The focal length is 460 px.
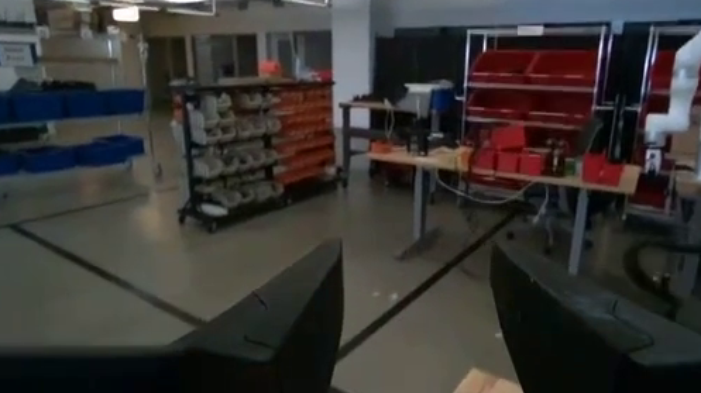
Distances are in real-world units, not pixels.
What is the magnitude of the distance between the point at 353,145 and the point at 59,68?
3189 millimetres

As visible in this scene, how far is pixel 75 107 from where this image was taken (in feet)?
16.079

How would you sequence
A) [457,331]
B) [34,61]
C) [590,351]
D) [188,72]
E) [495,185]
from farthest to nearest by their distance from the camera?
[188,72]
[34,61]
[495,185]
[457,331]
[590,351]

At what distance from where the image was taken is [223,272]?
11.022 ft

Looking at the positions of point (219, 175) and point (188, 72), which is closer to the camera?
point (219, 175)

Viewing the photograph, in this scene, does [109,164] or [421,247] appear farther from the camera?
[109,164]

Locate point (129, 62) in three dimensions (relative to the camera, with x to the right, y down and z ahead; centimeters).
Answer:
(-250.1, -152.4, 531.7)

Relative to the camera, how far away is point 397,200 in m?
5.088

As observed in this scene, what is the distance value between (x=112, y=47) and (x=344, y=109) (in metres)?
2.662

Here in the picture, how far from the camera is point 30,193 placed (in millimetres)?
5212

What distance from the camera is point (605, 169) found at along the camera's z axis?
2.689m

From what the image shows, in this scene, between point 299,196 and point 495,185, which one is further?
point 299,196

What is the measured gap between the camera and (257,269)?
3.413 meters

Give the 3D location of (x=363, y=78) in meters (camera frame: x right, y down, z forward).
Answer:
(0.168, -1.496, 5.735)

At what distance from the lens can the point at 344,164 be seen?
5.676 m

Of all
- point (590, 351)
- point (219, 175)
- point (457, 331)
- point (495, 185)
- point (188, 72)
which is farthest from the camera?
point (188, 72)

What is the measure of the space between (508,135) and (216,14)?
4.064 meters

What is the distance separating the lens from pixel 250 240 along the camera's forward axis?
3.963 meters

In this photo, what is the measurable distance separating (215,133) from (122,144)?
5.724 ft

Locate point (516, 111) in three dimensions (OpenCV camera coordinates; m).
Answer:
(1.700, -0.864, 4.521)

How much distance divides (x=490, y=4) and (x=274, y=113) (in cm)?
289.7

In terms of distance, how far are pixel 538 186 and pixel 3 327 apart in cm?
368.2

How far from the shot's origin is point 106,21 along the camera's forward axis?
518.7 centimetres
